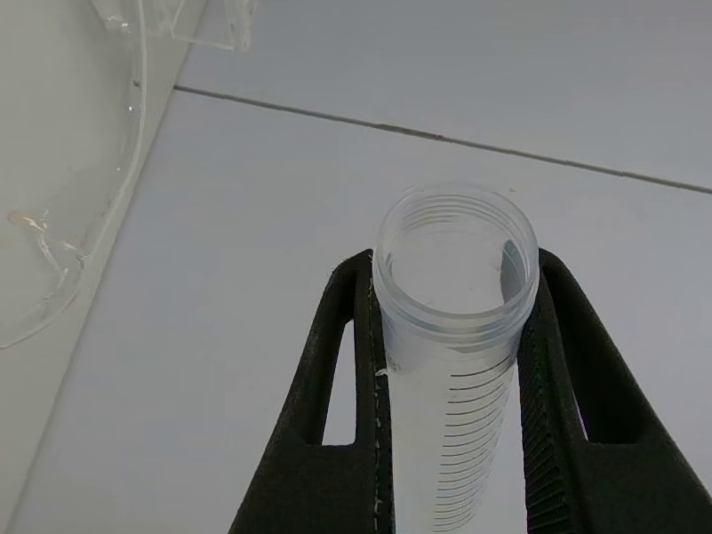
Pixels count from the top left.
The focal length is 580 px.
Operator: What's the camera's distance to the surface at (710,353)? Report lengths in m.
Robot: 0.362
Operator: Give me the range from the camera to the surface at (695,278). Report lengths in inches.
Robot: 15.0
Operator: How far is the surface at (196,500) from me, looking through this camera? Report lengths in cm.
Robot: 31.8
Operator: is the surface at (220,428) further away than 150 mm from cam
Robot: yep
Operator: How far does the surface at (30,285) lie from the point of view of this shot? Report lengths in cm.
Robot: 29.3
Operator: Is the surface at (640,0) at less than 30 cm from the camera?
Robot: nope
